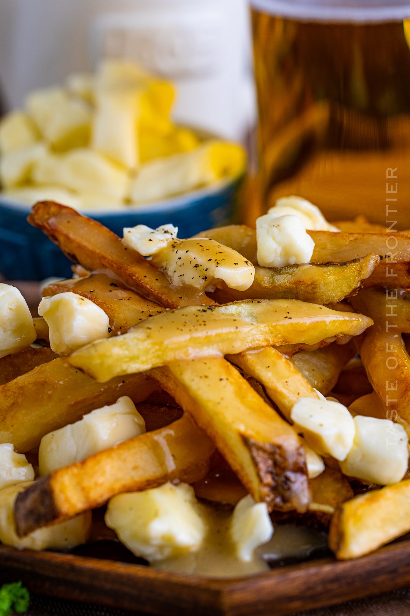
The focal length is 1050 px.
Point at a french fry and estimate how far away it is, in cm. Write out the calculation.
Location: (213, 334)
Edges: (70, 358), (370, 319)
Span in the image = √((370 − 70)² + (358 − 319)²) = 303 px
Real span ≈ 8.0 cm
Depth = focal length × real span / span in the image = 1050 × 8.0 / 303 = 27.7 cm
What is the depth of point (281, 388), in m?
0.276
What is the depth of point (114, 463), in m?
0.264
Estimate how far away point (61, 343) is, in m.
0.286
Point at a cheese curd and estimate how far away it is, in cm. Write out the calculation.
Location: (191, 258)
Edges: (123, 234), (253, 280)
Span in the image = √((253 − 123)² + (280 − 234)²) = 138 px
Real span ≈ 3.9 cm
Depth = focal length × real span / span in the image = 1050 × 3.9 / 138 = 29.7 cm
